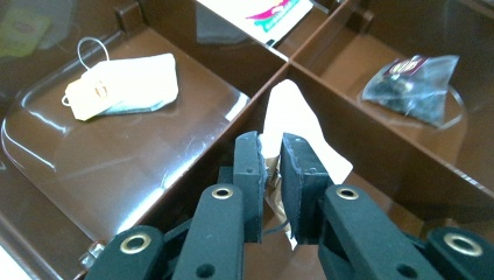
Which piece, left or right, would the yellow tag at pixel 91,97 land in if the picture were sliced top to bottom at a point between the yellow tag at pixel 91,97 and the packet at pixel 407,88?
left
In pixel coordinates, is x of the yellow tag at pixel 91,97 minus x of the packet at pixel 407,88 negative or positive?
negative
